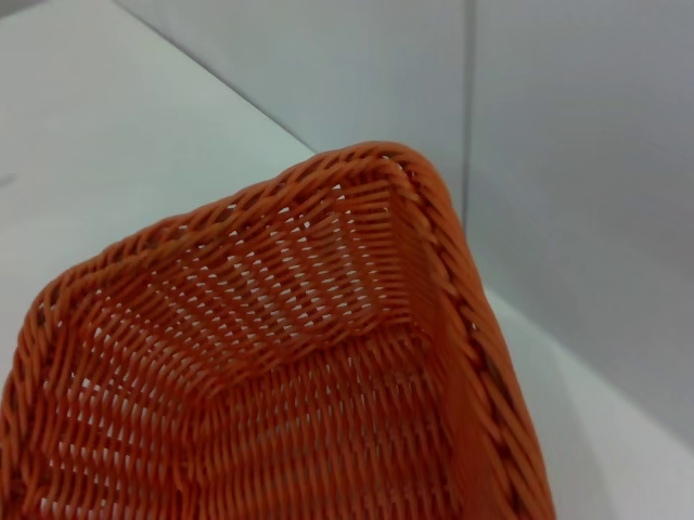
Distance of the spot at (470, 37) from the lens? 297 millimeters
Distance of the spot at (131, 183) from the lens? 502 millimeters
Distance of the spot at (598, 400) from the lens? 362 millimeters
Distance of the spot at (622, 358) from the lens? 338 millimeters
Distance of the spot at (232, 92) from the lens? 569 millimeters
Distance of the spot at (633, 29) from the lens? 230 millimeters
